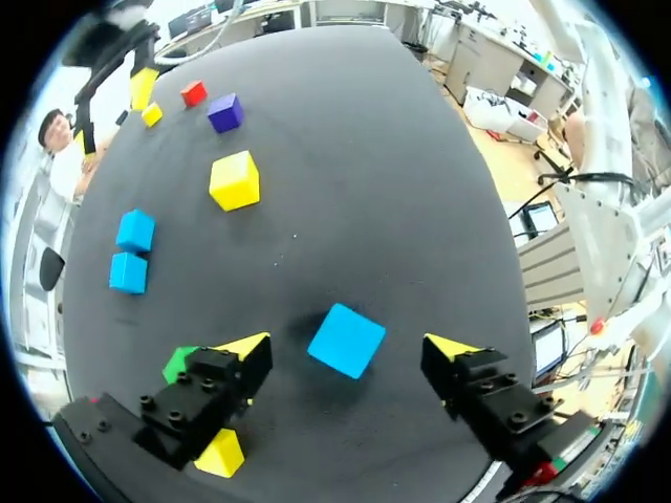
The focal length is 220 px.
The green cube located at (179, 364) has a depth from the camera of 0.097 m.
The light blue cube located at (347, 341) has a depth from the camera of 0.103 m.
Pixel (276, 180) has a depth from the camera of 0.168 m.
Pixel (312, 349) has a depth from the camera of 0.102 m.
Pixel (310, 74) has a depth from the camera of 0.224 m.
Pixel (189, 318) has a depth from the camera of 0.134 m.
